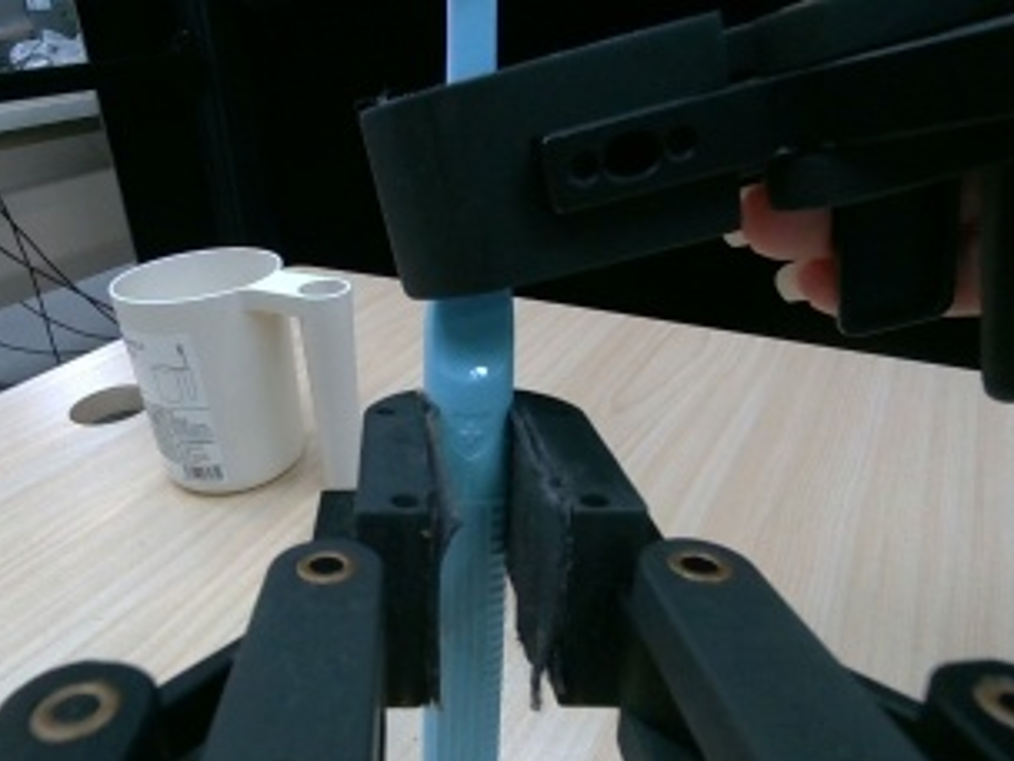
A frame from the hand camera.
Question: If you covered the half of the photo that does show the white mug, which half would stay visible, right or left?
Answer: right

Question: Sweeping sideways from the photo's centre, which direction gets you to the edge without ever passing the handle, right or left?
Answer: right

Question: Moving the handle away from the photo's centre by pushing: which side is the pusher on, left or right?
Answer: right

